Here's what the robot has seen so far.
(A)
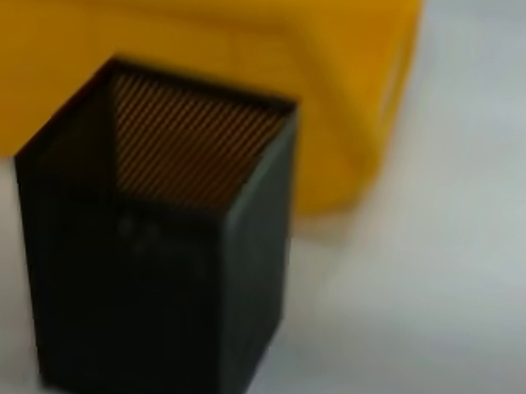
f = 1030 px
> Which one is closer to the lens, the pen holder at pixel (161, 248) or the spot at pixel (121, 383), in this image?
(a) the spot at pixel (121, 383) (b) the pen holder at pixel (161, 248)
(b)
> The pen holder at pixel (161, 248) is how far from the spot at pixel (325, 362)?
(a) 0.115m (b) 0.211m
(a)
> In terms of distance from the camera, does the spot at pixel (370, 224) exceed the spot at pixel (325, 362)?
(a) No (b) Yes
(b)
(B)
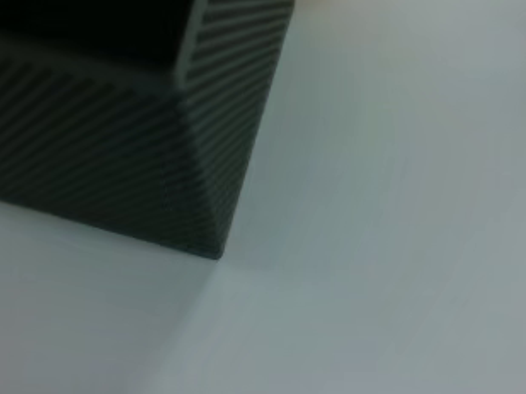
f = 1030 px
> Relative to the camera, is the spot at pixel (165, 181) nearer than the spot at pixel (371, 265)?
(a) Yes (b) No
(a)
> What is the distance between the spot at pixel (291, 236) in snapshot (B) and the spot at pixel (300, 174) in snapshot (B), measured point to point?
0.016m.
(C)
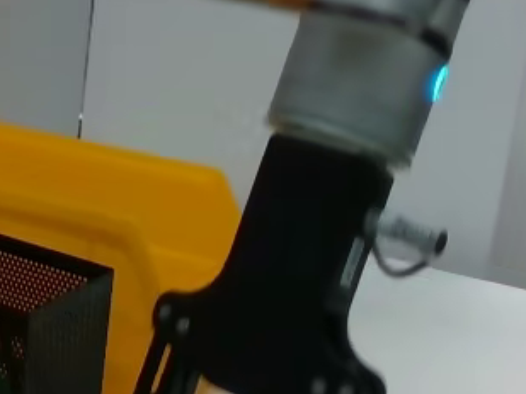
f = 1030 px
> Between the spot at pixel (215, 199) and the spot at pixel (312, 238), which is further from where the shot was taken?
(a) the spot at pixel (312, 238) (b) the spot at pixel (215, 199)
(b)
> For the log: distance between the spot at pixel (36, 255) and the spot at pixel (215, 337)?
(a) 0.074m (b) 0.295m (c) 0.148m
(c)
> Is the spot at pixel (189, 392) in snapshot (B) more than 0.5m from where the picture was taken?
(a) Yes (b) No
(b)
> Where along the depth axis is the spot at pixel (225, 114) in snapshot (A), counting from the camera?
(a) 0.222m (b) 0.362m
(b)
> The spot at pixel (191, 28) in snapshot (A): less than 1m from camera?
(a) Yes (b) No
(a)
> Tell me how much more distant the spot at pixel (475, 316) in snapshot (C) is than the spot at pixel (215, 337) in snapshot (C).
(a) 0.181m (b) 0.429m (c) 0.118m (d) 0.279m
(b)
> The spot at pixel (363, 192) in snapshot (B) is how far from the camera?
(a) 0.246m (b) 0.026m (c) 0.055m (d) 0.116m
(a)
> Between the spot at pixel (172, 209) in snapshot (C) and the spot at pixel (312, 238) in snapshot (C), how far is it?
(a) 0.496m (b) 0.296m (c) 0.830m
(b)
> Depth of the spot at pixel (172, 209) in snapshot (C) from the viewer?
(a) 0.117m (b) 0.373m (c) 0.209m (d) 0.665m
(d)
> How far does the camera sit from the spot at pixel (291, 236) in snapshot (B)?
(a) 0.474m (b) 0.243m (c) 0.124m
(b)
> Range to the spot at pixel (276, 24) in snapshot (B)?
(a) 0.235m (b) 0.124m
(a)
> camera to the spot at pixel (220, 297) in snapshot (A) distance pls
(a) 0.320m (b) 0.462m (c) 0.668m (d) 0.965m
(a)
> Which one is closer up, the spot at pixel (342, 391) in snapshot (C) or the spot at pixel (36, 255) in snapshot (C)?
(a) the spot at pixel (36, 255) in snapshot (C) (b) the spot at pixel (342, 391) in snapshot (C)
(b)
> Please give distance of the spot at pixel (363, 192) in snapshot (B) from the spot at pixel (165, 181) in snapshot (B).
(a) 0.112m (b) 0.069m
(b)
